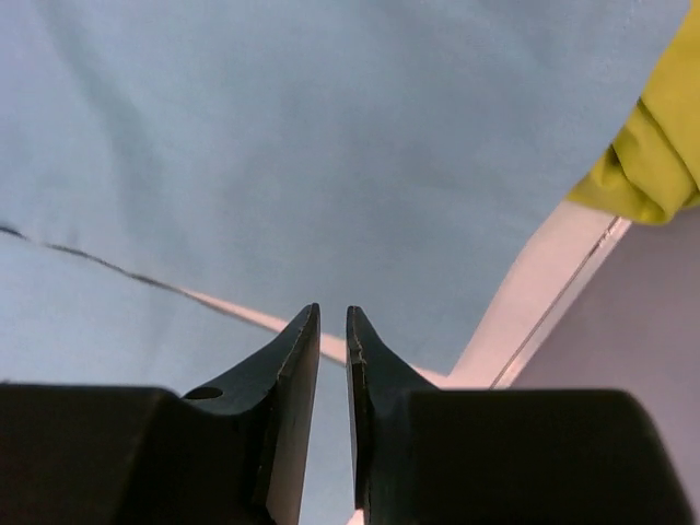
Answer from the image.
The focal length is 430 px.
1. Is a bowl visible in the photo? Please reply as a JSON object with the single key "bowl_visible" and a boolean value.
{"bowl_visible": false}
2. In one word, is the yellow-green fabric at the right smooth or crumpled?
Crumpled
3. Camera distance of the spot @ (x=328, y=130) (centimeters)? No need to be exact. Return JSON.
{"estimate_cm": 22}
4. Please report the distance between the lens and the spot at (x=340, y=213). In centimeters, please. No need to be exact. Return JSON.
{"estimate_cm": 23}
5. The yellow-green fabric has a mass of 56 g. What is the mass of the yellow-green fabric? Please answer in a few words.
56 g
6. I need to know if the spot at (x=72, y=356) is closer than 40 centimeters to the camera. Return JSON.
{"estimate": true}
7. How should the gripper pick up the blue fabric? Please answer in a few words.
Pinch an edge and lift gently.
